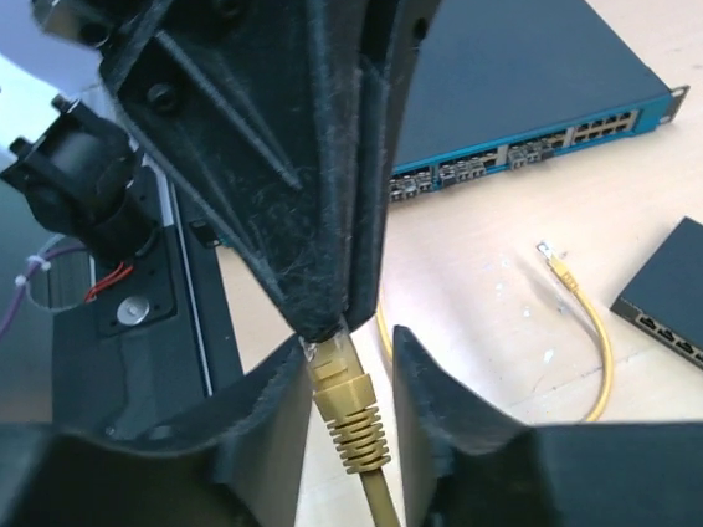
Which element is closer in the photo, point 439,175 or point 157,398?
point 157,398

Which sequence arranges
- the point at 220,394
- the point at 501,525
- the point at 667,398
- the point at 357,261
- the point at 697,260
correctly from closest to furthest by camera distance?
the point at 501,525 → the point at 220,394 → the point at 357,261 → the point at 667,398 → the point at 697,260

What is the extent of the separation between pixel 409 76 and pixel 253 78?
0.136 feet

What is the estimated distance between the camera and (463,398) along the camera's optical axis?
8.9cm

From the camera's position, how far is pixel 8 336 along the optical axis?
0.460 metres

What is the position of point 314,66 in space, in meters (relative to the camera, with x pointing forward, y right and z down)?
(0.106, -0.008, -0.042)

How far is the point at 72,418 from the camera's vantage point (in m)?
0.401

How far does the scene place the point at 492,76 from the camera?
48.3 cm

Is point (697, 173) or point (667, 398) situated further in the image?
point (697, 173)

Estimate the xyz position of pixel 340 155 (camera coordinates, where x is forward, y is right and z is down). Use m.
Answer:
(0.113, -0.002, -0.024)

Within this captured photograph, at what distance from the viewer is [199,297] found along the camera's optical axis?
0.450m

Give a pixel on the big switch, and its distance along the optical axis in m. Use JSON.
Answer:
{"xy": [517, 160], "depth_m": 0.460}

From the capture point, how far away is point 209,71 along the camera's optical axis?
0.121 metres

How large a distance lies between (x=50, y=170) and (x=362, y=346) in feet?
0.872

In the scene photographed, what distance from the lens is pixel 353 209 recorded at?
12.1 centimetres

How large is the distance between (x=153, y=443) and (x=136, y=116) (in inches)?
3.56

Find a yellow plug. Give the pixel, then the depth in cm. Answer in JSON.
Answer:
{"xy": [340, 374], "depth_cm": 12.0}

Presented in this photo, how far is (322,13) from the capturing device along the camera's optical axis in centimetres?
10.2

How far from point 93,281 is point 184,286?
95mm
